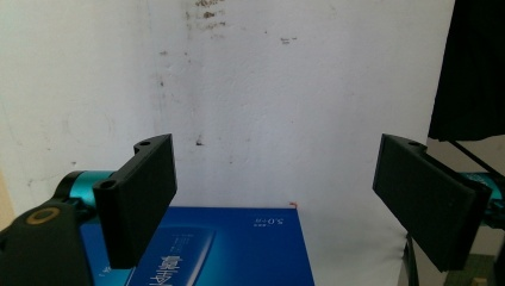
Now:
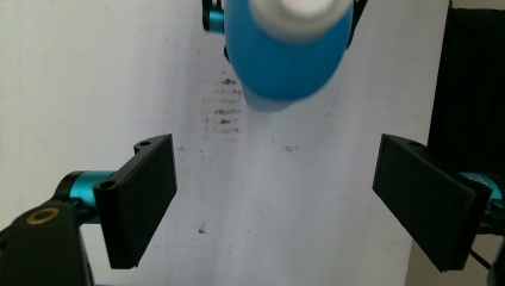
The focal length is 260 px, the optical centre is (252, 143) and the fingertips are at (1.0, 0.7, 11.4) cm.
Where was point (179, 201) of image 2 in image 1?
[171, 113]
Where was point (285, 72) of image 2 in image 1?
out of view
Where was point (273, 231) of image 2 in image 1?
[275, 137]
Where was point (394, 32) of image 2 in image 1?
out of view
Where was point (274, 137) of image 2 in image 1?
[267, 28]
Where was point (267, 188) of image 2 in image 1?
[264, 90]
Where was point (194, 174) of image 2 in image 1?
[183, 81]
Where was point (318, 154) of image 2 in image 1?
[319, 44]
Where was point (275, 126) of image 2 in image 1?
[267, 15]
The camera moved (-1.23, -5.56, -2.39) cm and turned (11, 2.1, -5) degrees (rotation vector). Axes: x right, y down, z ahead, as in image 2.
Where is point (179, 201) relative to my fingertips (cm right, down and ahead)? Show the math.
Same point in image 1: (171, 113)
Lens distortion: small
Corrected for the turn = (171, 113) rotated by (-11, -2.1, 5) degrees = (162, 156)
Parallax in y = 156 - 201 = -45 px
Pixels from centre = 156 - 143 = 13 px
Depth = (focal length · move down - pixels from centre · move ahead) / parallax = (260 · (-5.56) - 13 · (-2.39)) / (-45) = (-1445.6 - (-31.07)) / (-45) = -1414.53 / (-45) = 31.4 cm
Right of the camera ≈ -8.9 cm
Down from the camera ≈ 7.2 cm
From the fingertips = (right, down, depth) - fingertips = (-8.9, 7.2, 31.4) - (1.0, 0.7, 11.4) = (-9.9, 6.5, 20.0) cm
If I closed now, would that point be between the fingertips? no
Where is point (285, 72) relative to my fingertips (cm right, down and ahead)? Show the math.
Same point in image 1: out of view, so can't triangulate
Estimated depth ≈ 11.9 cm
Right of the camera = (x - centre x) · depth / focal length = (285 - 252) · 11.9 / 260 = 1.5 cm
Down from the camera = (y - centre y) · depth / focal length = (72 - 143) · 11.9 / 260 = -3.2 cm
From the fingertips = (right, down, depth) - fingertips = (1.5, -3.2, 11.9) - (1.0, 0.7, 11.4) = (0.5, -3.9, 0.5) cm
If I closed now, would that point be between the fingertips? no
